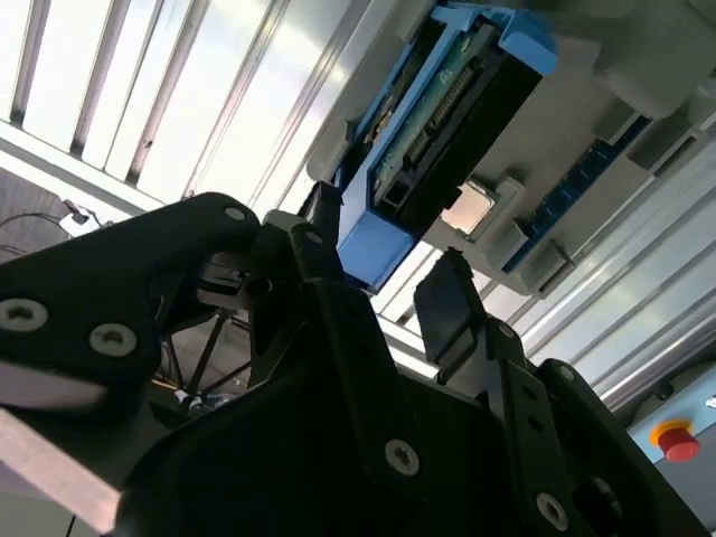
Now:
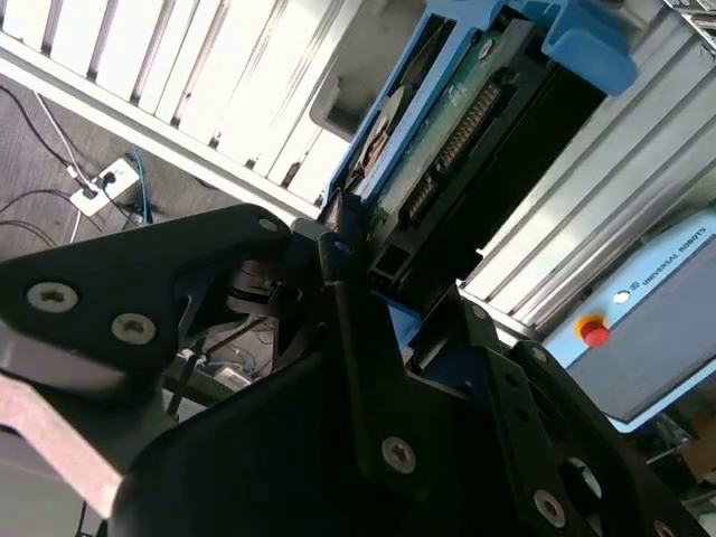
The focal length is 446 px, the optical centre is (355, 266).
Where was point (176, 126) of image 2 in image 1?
[133, 185]
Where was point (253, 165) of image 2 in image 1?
hidden
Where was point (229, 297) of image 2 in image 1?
on the gripper
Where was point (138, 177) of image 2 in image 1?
hidden
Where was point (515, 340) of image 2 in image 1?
hidden
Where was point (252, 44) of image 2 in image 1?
[231, 78]
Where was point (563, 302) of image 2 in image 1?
[631, 395]
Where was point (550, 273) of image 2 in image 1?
[618, 362]
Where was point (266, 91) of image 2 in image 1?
[252, 139]
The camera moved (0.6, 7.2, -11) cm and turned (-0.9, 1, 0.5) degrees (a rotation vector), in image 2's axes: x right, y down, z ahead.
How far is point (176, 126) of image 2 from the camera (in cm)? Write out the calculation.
Match in image 1: (133, 185)
Lens distortion: small
With the camera's turn undone = (133, 185) rotated by (0.9, -1, -0.5) degrees = (122, 179)
Parallax in x = 122 - 176 = -54 px
Pixels from centre = 122 - 355 = -233 px
Depth = (focal length * move right - pixels from centre * move ahead) / parallax = (446 * 0.6 - (-233) * (-11)) / (-54) = (267.6 - 2563) / (-54) = -2295.4 / (-54) = 42.5 cm
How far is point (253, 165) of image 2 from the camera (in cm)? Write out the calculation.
Match in image 1: hidden, so can't triangulate
Depth by eye: about 45.3 cm
